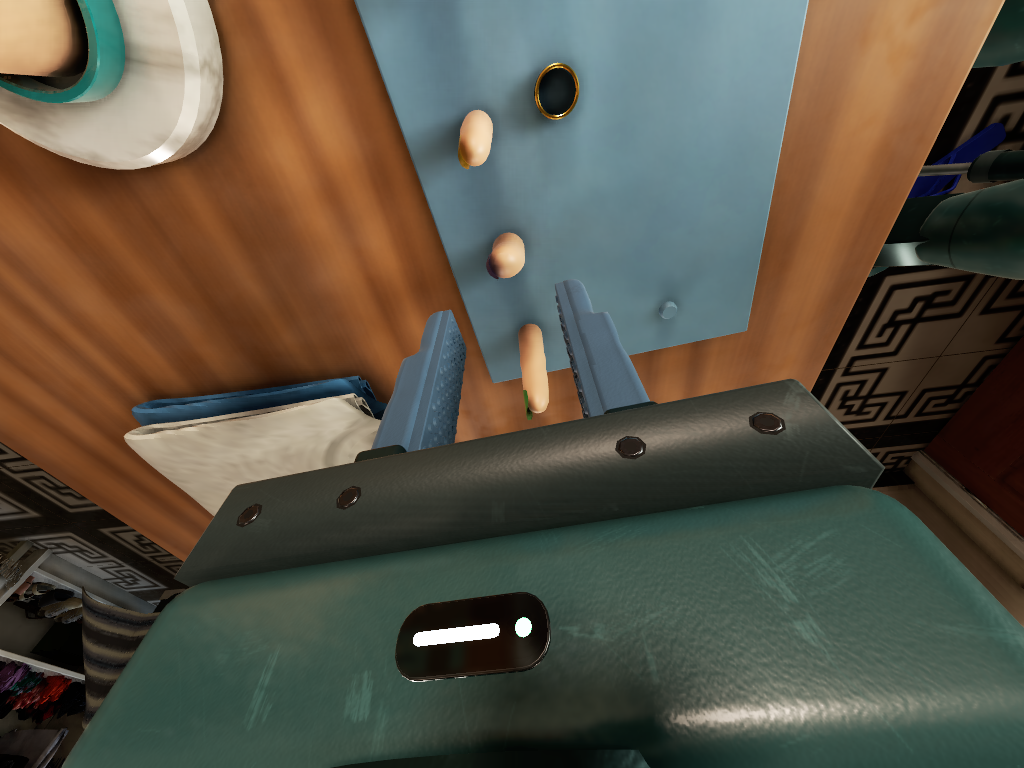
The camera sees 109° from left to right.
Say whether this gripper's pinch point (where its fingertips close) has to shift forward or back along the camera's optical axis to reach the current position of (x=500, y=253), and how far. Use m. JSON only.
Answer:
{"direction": "forward", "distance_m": 0.027}

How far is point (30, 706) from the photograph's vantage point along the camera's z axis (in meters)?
2.06

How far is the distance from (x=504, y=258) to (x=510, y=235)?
0.05 metres

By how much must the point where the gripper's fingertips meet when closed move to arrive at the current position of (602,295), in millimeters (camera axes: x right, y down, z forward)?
(65, -34, 105)

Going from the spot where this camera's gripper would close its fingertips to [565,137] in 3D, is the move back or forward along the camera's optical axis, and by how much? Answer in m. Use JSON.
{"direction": "forward", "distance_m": 0.046}

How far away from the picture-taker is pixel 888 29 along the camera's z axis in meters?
0.18

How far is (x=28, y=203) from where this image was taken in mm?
220

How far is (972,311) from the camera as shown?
1.20 meters

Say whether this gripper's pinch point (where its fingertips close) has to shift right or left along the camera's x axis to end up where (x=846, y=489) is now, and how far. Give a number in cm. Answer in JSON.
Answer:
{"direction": "right", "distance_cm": 4.5}

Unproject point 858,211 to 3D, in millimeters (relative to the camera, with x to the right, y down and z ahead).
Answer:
(221, -110, 233)

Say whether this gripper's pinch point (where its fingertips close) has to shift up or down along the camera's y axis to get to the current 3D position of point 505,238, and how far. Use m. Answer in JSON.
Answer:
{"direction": "up", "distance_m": 0.060}

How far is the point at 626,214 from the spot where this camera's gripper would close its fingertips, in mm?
126

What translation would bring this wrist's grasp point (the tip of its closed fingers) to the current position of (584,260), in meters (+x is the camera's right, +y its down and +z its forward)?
(0.049, -0.053, 0.089)

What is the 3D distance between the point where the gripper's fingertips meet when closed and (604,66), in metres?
0.14

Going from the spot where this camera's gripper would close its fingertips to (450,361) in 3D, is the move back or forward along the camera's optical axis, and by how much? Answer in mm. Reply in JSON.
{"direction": "back", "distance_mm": 19}

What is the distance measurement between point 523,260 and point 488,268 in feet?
0.10

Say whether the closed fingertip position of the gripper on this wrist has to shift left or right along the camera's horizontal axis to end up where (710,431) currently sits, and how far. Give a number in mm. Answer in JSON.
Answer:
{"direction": "right", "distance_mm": 33}

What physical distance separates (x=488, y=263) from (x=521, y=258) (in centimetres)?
1.8

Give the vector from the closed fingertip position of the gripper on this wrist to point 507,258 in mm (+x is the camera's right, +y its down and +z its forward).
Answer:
(-1, -34, 28)

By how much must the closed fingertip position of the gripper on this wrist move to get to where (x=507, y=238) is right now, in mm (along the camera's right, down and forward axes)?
(-1, -60, 68)
